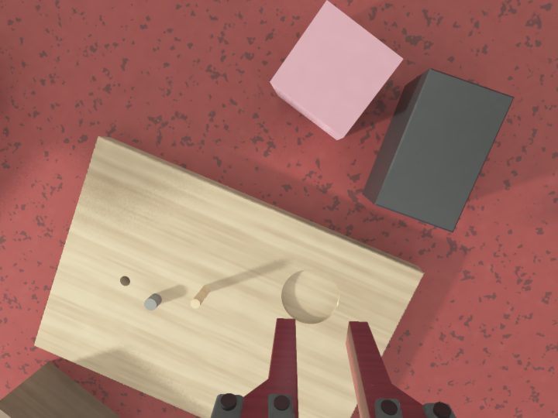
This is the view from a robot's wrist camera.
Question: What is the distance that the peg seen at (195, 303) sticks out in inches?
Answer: 0.7 inches

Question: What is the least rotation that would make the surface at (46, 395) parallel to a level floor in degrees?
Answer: 90°

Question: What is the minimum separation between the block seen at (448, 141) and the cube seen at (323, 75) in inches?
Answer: 0.4 inches

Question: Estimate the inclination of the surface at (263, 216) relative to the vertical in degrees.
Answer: 90°

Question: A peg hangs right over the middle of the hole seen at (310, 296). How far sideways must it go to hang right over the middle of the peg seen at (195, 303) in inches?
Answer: 2.0 inches

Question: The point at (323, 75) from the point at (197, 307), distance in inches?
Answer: 4.5 inches

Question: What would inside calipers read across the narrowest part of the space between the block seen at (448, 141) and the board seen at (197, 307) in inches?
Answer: 0.9 inches

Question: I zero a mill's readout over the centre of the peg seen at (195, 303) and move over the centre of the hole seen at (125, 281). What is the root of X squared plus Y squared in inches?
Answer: 1.7 inches

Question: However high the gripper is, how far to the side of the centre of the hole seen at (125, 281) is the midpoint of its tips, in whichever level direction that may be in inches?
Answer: 3.9 inches

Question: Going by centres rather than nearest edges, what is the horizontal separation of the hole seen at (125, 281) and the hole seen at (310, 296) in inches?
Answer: 3.7 inches

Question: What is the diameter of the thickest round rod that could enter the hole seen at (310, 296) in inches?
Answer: 1.1 inches

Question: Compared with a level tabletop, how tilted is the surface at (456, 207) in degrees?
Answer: 0°

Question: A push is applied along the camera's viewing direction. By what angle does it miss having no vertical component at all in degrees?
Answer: 80°

